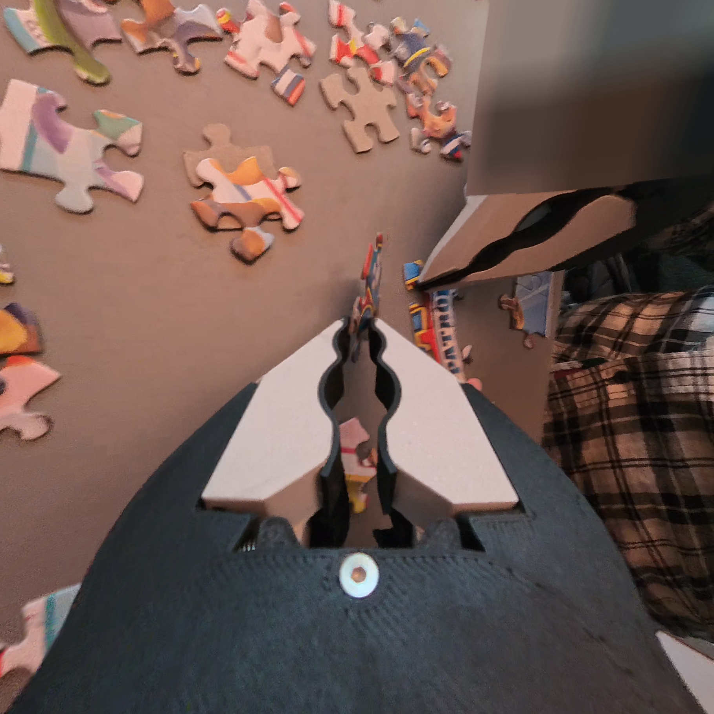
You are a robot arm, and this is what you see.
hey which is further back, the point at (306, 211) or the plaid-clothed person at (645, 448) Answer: The plaid-clothed person at (645, 448) is the farther one.
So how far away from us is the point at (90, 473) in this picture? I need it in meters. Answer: The depth is 0.117 m.
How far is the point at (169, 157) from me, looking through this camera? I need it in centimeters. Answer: Roughly 13.3 cm.
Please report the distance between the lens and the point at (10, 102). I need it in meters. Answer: Looks like 0.111 m.
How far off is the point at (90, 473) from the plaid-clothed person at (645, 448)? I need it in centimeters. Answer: roughly 36.4 cm
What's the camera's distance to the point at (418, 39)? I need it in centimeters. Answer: The point at (418, 39) sits about 19.4 cm away.
